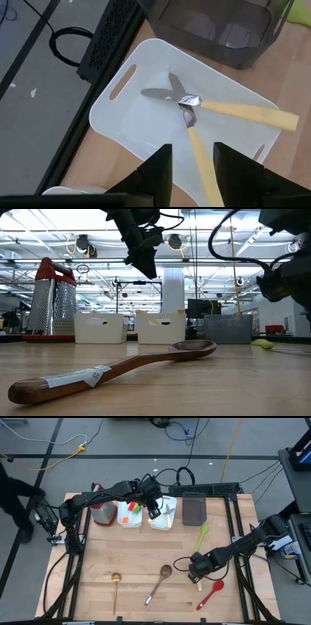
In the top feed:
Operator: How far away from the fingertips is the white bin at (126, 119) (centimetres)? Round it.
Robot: Around 22 cm
